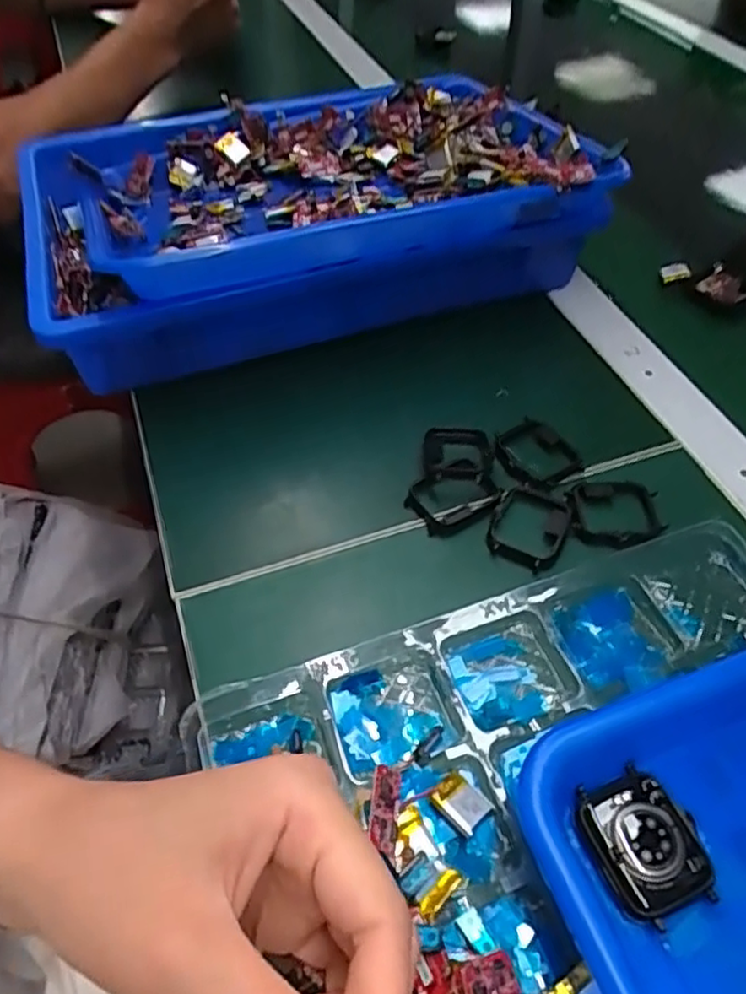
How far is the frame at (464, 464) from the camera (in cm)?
37.0
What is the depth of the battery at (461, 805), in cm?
25.5
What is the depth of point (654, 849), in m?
0.228
